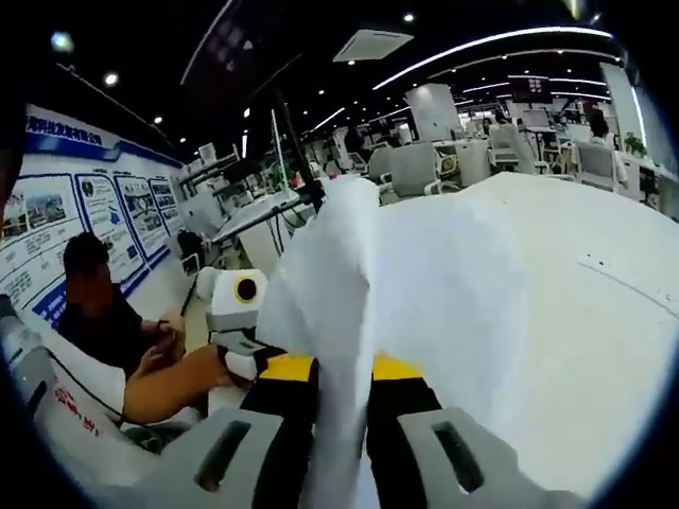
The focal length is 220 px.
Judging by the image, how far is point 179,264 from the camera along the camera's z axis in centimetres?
267.4

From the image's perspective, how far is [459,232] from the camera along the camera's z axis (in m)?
0.424

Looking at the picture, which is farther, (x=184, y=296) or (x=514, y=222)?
(x=184, y=296)

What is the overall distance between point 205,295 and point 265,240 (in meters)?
1.632

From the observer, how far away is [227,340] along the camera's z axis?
20.0 centimetres

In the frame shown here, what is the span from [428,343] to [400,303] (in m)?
0.083

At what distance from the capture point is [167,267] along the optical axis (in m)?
2.260

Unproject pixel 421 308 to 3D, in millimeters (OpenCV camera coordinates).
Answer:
(110, 68, 281)

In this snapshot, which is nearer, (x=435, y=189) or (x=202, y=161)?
(x=435, y=189)

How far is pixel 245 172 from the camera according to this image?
163.10 inches

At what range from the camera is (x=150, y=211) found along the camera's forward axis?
2165mm

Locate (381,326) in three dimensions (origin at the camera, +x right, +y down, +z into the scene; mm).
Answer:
(53, 89, 277)

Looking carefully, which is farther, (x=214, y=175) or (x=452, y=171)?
(x=214, y=175)

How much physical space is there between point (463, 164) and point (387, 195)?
68.37 inches

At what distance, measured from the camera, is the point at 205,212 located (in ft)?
12.836

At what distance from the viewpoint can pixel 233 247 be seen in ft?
12.566

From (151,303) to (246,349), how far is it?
93.17 inches

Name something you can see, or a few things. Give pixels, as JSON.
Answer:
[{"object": "table", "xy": [593, 351]}]
